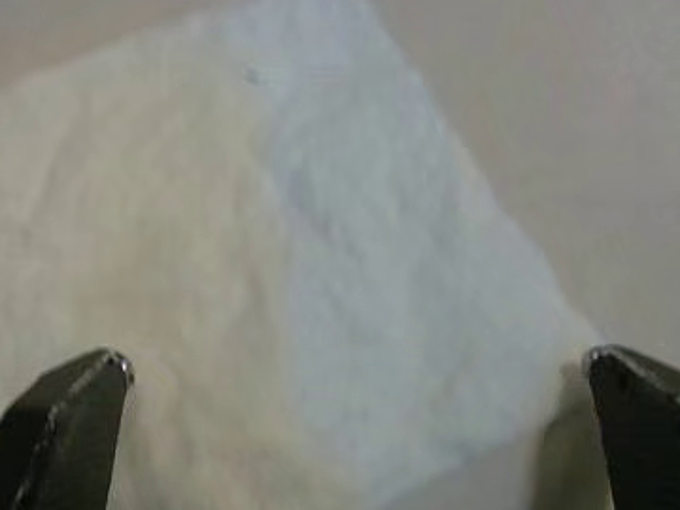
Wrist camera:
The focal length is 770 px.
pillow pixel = Not in the image
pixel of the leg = Not in the image
depth of the spot at pixel (448,36) = 5.6 inches
camera-to-spot at pixel (118,301) distance = 4.5 inches
white paper tissue (x, y) = (206,259)
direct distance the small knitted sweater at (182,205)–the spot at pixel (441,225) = No small knitted sweater in view
